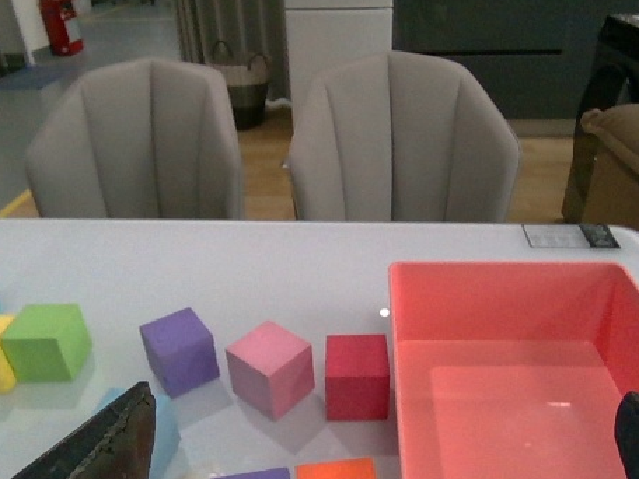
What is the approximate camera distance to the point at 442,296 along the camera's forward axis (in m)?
0.604

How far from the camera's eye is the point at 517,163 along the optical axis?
1.007 metres

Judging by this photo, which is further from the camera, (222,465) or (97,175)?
(97,175)

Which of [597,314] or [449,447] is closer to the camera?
[449,447]

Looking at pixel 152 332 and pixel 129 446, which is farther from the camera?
pixel 152 332

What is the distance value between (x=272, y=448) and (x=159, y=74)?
0.827 m

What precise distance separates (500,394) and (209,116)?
0.759m

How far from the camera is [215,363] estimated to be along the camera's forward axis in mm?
591

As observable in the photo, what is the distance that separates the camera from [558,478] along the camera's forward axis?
0.466 meters

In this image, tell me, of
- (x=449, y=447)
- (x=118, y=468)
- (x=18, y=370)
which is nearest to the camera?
(x=118, y=468)

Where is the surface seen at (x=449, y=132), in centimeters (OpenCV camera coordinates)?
(24.3, -19.9, 105.3)

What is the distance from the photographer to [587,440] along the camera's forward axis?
0.500 m

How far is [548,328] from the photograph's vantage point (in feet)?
2.017

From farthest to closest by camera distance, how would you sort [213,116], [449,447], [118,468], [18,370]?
[213,116] > [18,370] > [449,447] > [118,468]

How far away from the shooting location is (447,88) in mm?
1044

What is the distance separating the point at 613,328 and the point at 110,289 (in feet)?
2.061

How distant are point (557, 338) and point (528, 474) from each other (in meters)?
0.197

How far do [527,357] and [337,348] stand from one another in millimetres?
224

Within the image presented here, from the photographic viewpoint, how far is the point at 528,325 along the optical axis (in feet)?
2.016

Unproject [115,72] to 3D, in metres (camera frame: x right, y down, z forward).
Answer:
(-0.398, -0.326, 1.128)

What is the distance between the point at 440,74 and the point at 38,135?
794 mm

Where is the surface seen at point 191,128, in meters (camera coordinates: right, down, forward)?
(-0.245, -0.212, 1.098)

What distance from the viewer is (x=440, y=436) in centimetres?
51.3
